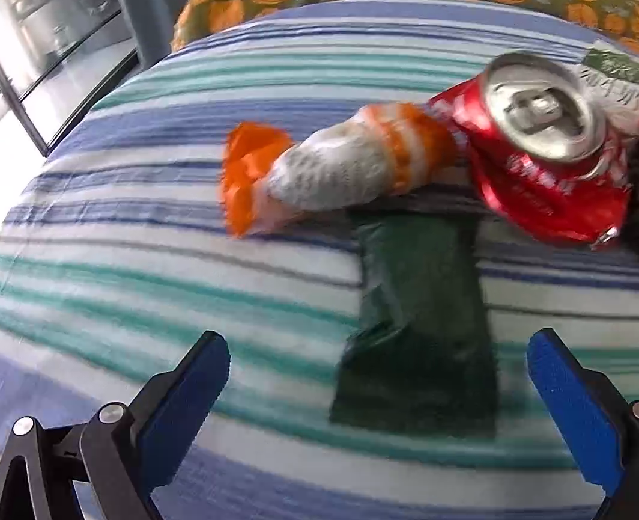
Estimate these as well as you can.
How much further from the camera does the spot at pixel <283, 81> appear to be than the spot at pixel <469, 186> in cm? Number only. 7.3
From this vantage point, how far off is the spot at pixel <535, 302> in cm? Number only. 12.4
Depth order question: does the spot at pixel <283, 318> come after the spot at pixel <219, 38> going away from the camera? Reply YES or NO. NO
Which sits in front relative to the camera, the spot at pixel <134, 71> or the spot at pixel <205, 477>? spot at pixel <205, 477>
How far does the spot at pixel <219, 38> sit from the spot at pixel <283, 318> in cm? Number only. 28.7
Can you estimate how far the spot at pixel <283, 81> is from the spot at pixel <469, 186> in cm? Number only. 15.0
